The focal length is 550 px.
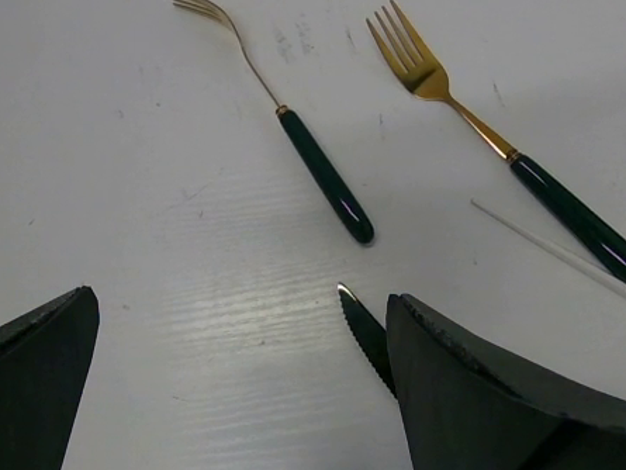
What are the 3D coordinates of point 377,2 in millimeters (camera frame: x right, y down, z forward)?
(37, -135, 324)

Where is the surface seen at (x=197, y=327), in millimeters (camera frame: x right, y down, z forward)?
(-61, 49, 287)

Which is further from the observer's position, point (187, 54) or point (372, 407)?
point (187, 54)

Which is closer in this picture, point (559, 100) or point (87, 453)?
point (87, 453)

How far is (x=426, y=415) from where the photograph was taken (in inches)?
4.60

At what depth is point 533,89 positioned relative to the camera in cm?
30.6

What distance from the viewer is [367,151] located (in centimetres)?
30.4

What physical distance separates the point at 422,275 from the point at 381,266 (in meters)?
0.02

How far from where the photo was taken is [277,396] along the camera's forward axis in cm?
27.7

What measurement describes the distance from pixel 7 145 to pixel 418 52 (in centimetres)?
24.8

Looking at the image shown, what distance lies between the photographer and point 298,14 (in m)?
0.33

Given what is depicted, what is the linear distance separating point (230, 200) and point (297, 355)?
91mm

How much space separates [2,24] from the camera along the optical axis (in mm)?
338

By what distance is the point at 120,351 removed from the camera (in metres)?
0.29

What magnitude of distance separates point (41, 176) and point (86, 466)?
165mm

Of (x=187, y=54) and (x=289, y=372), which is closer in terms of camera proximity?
(x=289, y=372)

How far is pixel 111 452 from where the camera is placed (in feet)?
0.90

